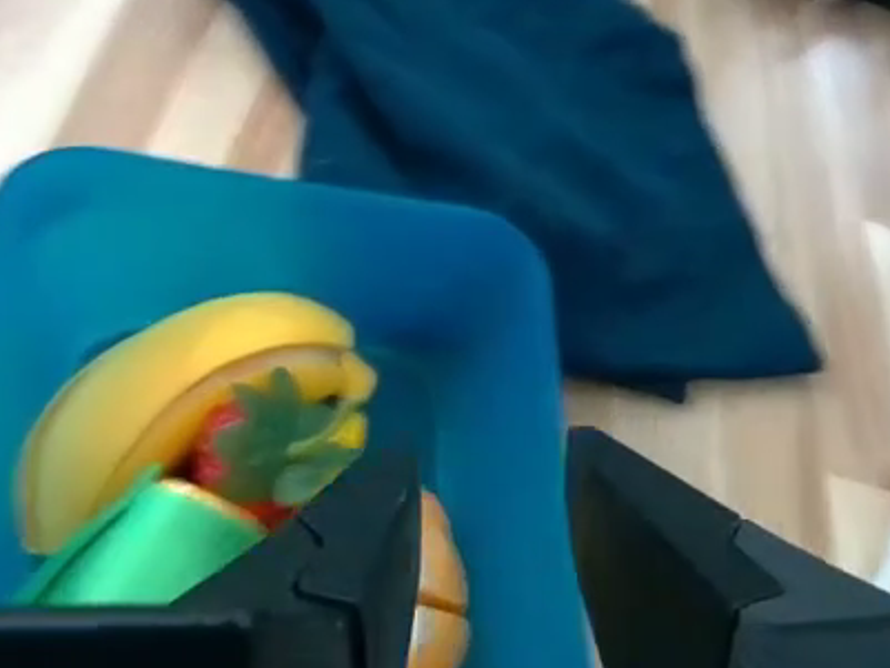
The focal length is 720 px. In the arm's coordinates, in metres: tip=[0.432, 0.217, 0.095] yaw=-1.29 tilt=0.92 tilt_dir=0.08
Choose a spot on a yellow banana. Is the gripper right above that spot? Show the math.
Yellow banana: at (116, 424)
Where the gripper would land: (376, 603)
Error right in the image: about -0.071 m
Error up in the image: about 0.031 m
Image right, in the arm's axes = (cos(yaw), sin(yaw)) = (cos(-1.29), sin(-1.29)) = (0.277, -0.961)
Image up, in the arm's axes = (-sin(yaw), cos(yaw)) = (0.961, 0.277)
Move = error right * image right + error up * image up = -0.071 * (0.277, -0.961) + 0.031 * (0.961, 0.277) = (0.010, 0.077) m
New position = tip + move = (0.432, 0.217) + (0.010, 0.077) = (0.442, 0.294) m
Distance to move = sqrt(0.010^2 + 0.077^2) = 0.078 m
Lined up (within 0.02 m)? 0.078 >= 0.02, so no
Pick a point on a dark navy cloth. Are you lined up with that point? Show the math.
Dark navy cloth: at (487, 81)
Where the gripper would land: (376, 603)
Error right in the image: about 0.033 m
Error up in the image: about 0.210 m
Image right, in the arm's axes = (cos(yaw), sin(yaw)) = (cos(-1.29), sin(-1.29)) = (0.277, -0.961)
Image up, in the arm's axes = (-sin(yaw), cos(yaw)) = (0.961, 0.277)
Move = error right * image right + error up * image up = 0.033 * (0.277, -0.961) + 0.210 * (0.961, 0.277) = (0.211, 0.026) m
New position = tip + move = (0.432, 0.217) + (0.211, 0.026) = (0.643, 0.243) m
Distance to move = sqrt(0.211^2 + 0.026^2) = 0.213 m
Lined up (within 0.02 m)? 0.213 >= 0.02, so no
